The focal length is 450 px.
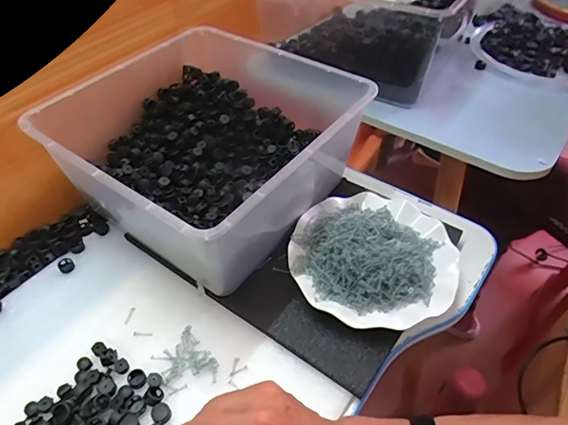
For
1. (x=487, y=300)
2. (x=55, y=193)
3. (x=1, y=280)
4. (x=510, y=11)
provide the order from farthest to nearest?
(x=487, y=300)
(x=510, y=11)
(x=55, y=193)
(x=1, y=280)

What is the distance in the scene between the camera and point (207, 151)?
0.649 metres

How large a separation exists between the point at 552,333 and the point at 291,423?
0.631 m

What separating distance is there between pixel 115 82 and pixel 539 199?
2.319 ft

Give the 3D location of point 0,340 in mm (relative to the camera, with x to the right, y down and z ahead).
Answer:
(-296, 134, 467)

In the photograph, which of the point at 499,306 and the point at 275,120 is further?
the point at 499,306

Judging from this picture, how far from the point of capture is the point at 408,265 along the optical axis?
18.24 inches

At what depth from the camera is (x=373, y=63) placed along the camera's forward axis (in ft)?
2.090

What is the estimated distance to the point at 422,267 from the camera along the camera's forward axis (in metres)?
0.473

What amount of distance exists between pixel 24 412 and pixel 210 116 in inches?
17.28

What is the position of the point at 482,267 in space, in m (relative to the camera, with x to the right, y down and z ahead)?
(0.239, 0.066, 0.536)

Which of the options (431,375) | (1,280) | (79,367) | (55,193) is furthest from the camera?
(431,375)

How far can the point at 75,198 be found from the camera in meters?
0.608

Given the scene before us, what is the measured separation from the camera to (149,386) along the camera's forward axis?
42.8 cm

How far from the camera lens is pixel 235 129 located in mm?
639

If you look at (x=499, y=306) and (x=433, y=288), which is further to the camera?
(x=499, y=306)

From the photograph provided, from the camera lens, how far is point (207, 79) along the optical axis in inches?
26.14

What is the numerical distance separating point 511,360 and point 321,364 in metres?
0.871

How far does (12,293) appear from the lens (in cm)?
51.4

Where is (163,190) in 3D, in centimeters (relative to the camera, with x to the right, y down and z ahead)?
(-15.2, -2.8, 56.5)

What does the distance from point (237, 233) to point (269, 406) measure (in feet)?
0.605

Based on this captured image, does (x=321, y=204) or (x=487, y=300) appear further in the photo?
(x=487, y=300)

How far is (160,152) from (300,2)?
0.500 m
